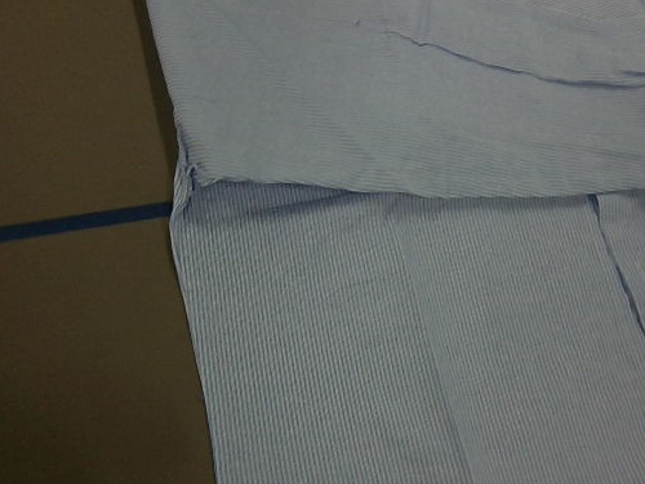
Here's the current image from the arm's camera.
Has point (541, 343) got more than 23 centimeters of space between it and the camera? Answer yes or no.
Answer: yes
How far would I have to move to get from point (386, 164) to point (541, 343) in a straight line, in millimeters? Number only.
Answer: 141
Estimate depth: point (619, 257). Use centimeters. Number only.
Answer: 37.6
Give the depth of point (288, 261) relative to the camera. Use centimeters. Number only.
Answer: 34.0
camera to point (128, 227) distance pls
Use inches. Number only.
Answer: 13.4
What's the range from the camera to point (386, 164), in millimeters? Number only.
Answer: 371
